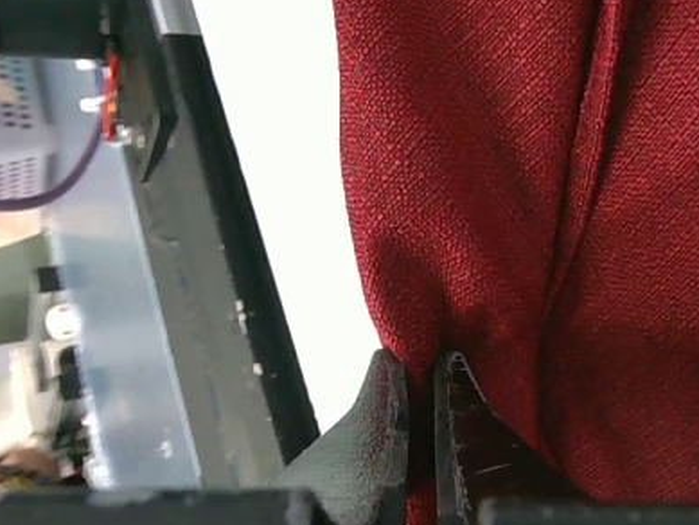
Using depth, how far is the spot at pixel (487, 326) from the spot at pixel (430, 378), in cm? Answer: 2.0
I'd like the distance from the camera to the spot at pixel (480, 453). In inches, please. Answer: 3.4
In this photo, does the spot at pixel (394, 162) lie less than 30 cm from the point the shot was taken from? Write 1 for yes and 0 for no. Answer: 1
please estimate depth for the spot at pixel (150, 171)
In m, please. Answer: 0.401
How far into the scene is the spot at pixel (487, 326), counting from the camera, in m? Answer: 0.140
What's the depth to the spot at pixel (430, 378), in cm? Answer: 12.8
